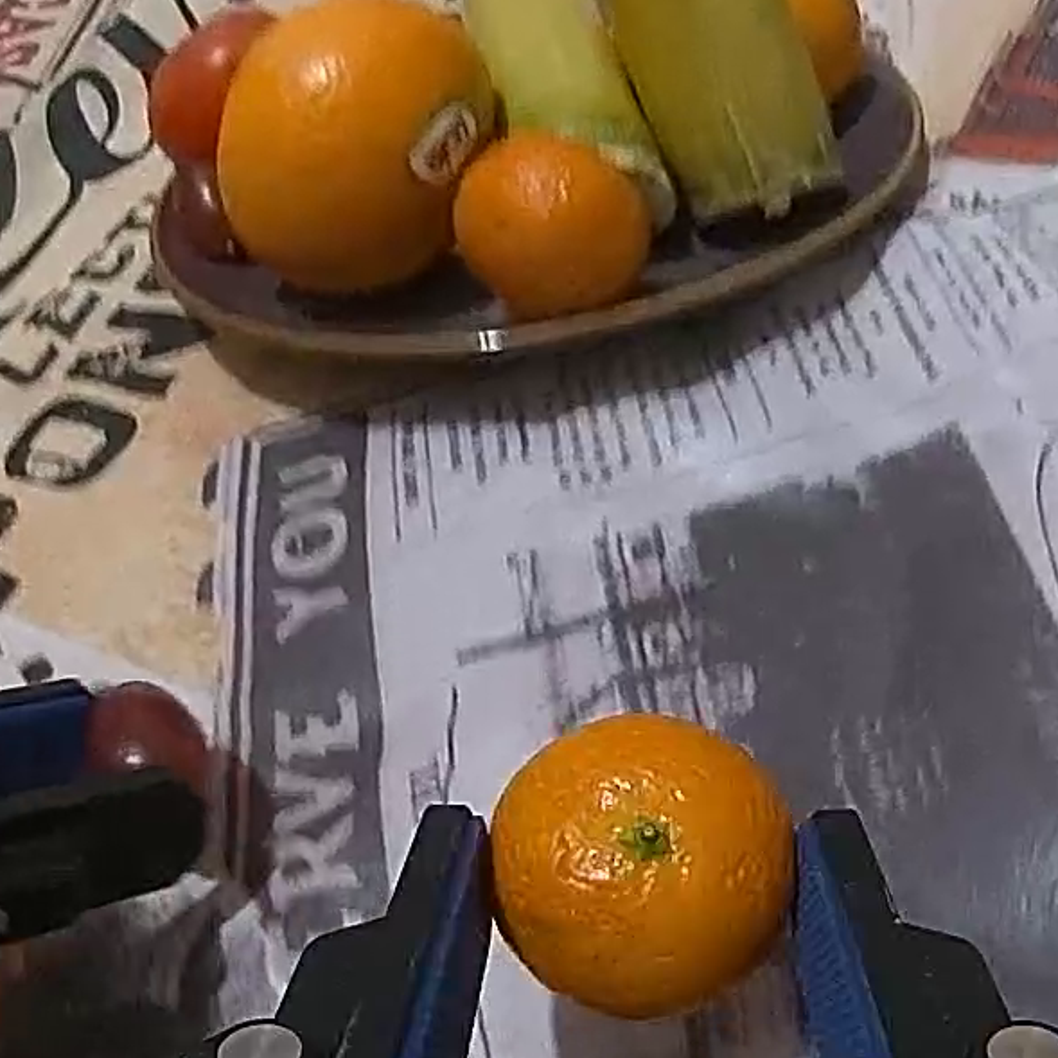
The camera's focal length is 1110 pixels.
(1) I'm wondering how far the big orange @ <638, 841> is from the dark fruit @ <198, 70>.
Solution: roughly 23.0 cm
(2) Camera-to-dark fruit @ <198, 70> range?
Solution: Looks like 24.2 cm.
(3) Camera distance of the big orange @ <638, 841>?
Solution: The big orange @ <638, 841> sits about 10.7 cm away.
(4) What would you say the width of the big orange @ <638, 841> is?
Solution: It's about 3.1 cm across.
